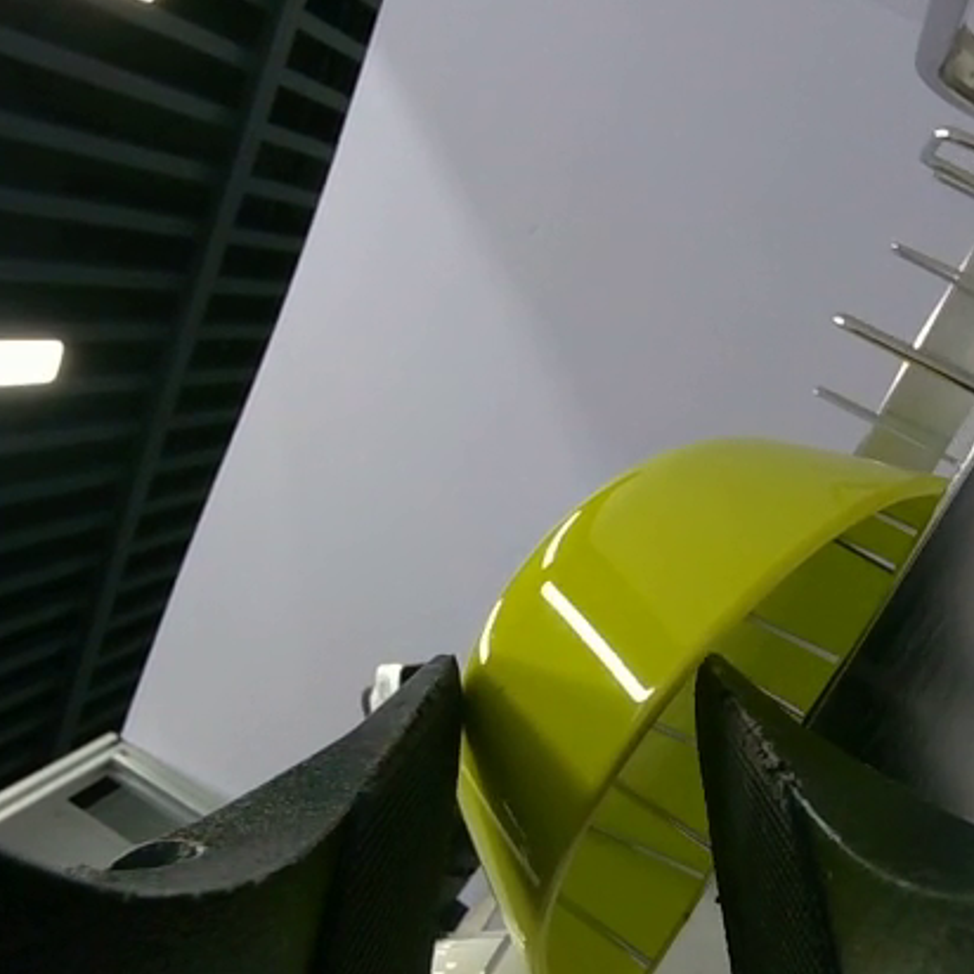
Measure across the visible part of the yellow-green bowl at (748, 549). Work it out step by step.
Real size ≈ 8.7 cm
Opposite edges: (502, 905), (786, 444)
Size in pixels = √((786 − 502)² + (905 − 444)²) = 541 px
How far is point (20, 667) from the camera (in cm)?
293.0
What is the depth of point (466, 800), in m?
0.150
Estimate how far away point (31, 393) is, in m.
2.458
